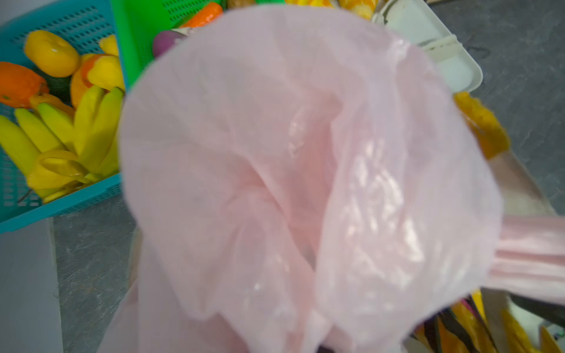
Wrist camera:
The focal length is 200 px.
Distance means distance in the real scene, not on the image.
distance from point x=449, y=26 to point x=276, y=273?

Close to 57.1 centimeters.

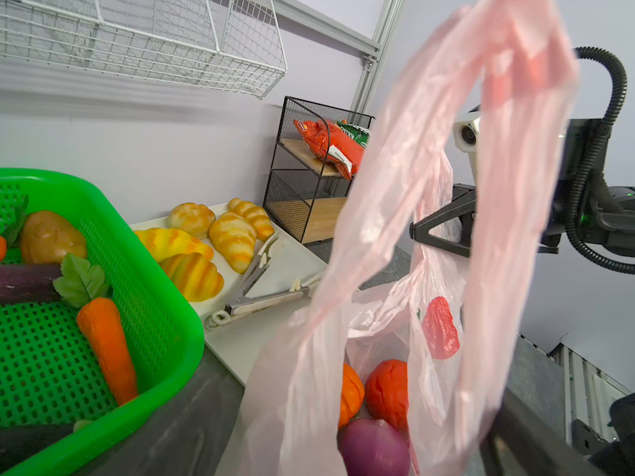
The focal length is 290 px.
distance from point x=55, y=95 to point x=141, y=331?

Close to 31.0 centimeters.

